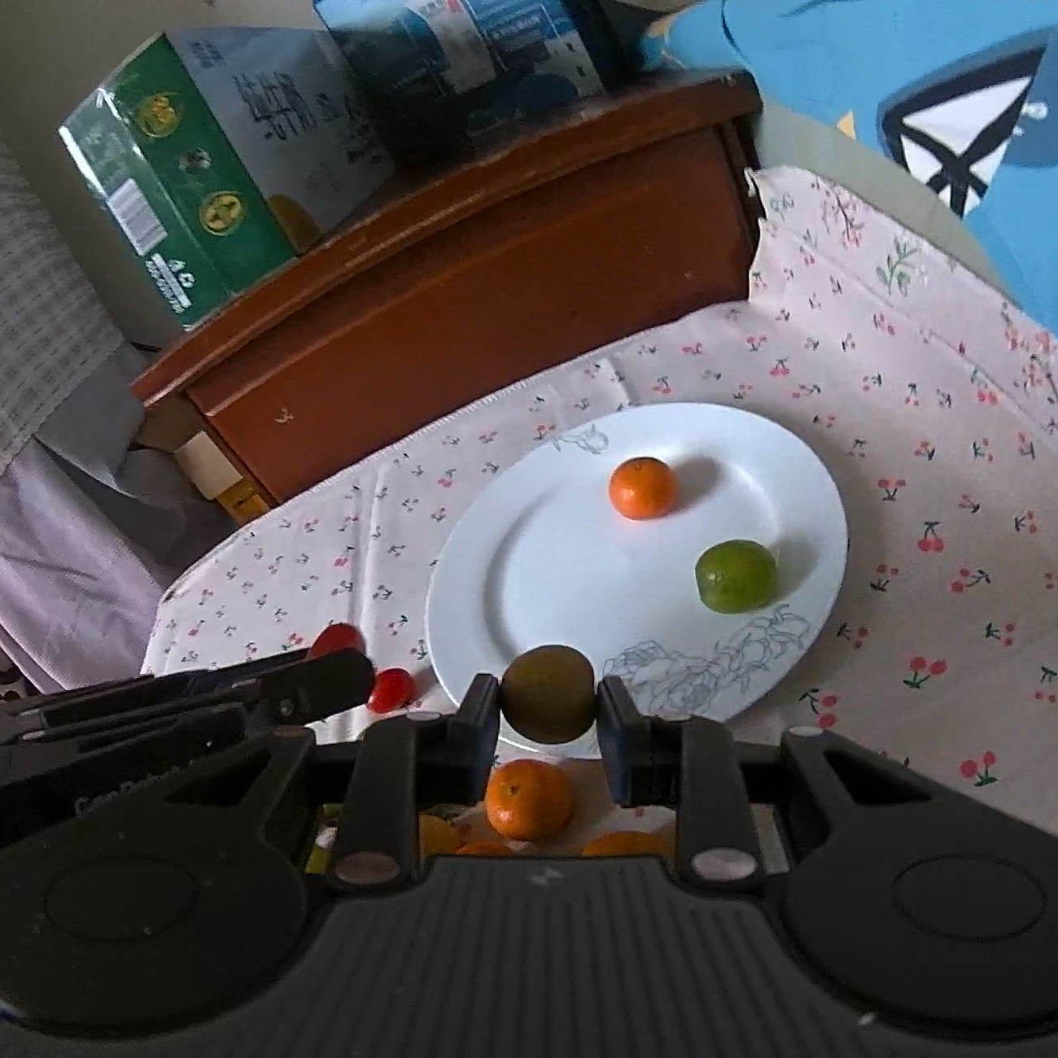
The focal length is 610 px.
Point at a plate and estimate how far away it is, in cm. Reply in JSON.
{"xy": [541, 560], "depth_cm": 30.9}
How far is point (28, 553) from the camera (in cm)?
49.2
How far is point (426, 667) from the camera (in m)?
0.299
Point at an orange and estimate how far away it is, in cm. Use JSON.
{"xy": [527, 795], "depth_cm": 20.5}
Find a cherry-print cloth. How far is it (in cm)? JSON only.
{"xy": [1011, 637], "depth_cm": 17.7}
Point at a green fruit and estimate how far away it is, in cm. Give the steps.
Pixel: (736, 570)
Edges: (731, 541), (743, 612)
Apparent size = √((743 − 731)² + (612 − 541)²) = 72 px
Actual size ≈ 2.8 cm
Distance from the camera = focal length × actual size ÷ apparent size = 610 × 2.8 ÷ 72 = 23.7 cm
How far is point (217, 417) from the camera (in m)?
0.418
